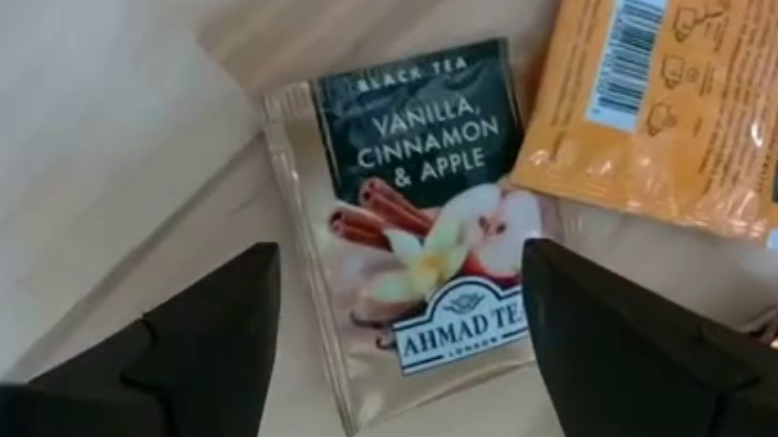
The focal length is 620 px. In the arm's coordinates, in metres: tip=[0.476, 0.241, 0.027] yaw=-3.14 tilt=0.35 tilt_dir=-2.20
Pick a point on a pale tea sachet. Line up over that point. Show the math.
Pale tea sachet: pixel (421, 224)
Where the gripper would land: (380, 250)
Offset right in the image ~ 0.009 m
Offset up in the image ~ 0.005 m
Image right, in the arm's axes = (cos(yaw), sin(yaw)) = (cos(-3.14), sin(-3.14)) = (-1.000, -0.002)
Image up, in the arm's axes = (-sin(yaw), cos(yaw)) = (0.002, -1.000)
Move = offset right * image right + offset up * image up = 0.009 * (-1.000, -0.002) + 0.005 * (0.002, -1.000) = (-0.009, -0.005) m
Goal = tip + move = (0.476, 0.241) + (-0.009, -0.005) = (0.467, 0.236) m
Length of the move = sqrt((-0.009)**2 + (-0.005)**2) = 0.010 m
Lined up before the move (within 0.02 m)? 0.010 < 0.02, so yes
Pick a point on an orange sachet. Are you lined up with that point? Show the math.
Orange sachet: pixel (678, 67)
Where the gripper would land: (380, 250)
Offset right in the image ~ 0.065 m
Offset up in the image ~ 0.038 m
Image right, in the arm's axes = (cos(yaw), sin(yaw)) = (cos(-3.14), sin(-3.14)) = (-1.000, -0.002)
Image up, in the arm's axes = (-sin(yaw), cos(yaw)) = (0.002, -1.000)
Move = offset right * image right + offset up * image up = 0.065 * (-1.000, -0.002) + 0.038 * (0.002, -1.000) = (-0.065, -0.038) m
Goal = tip + move = (0.476, 0.241) + (-0.065, -0.038) = (0.411, 0.203) m
Length of the move = sqrt((-0.065)**2 + (-0.038)**2) = 0.075 m
Lined up (within 0.02 m)? 0.075 >= 0.02, so no
